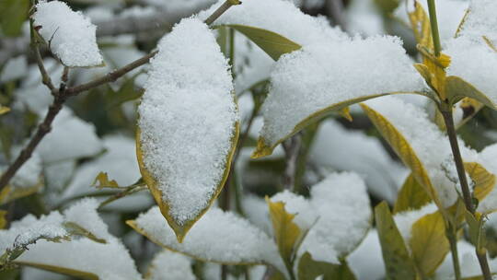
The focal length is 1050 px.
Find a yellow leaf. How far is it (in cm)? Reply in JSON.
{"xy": [317, 116], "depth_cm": 34.9}
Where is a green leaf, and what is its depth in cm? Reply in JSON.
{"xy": [402, 150], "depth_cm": 38.6}
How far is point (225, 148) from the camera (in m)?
0.327
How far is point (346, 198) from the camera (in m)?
0.462
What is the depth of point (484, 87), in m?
0.346
